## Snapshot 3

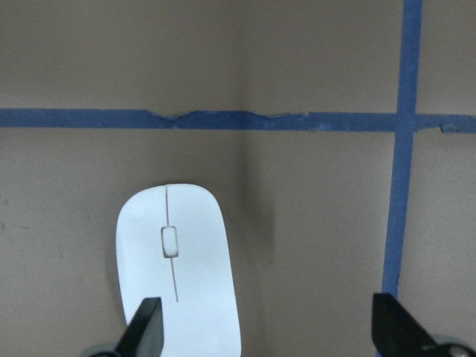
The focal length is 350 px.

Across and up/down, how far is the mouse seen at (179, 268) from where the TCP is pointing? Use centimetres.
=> 4.1 to the left, 1.2 up
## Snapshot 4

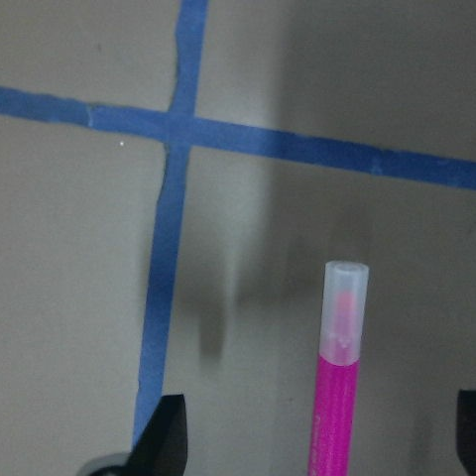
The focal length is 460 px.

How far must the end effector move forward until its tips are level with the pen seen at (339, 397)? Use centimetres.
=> 2.0
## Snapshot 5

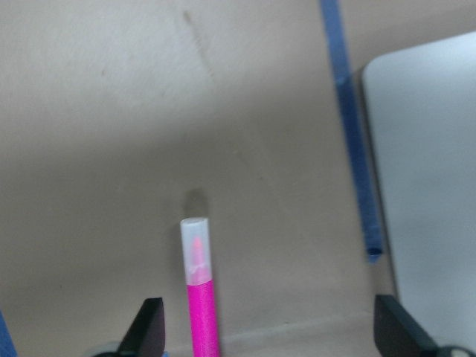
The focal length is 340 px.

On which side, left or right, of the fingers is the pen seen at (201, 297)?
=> left
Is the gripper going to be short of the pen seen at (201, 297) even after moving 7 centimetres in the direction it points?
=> no
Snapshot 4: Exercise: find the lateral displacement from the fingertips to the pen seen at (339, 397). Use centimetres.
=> 1.0 to the right
